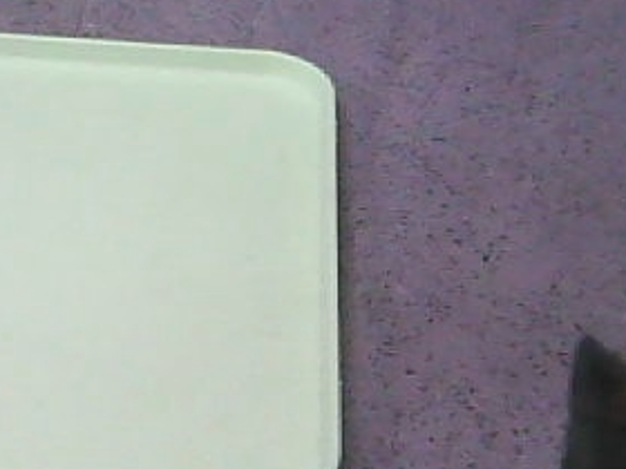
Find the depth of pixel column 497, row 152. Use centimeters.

Close to 48.6 centimeters.

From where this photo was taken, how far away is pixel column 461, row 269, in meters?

0.426 meters.

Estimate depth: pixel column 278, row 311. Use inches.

I'd say 15.6 inches.

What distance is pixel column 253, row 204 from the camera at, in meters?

About 0.440 meters.

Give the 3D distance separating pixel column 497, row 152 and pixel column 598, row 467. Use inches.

Roughly 15.1 inches in a straight line.

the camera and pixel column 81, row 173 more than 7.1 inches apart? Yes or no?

yes

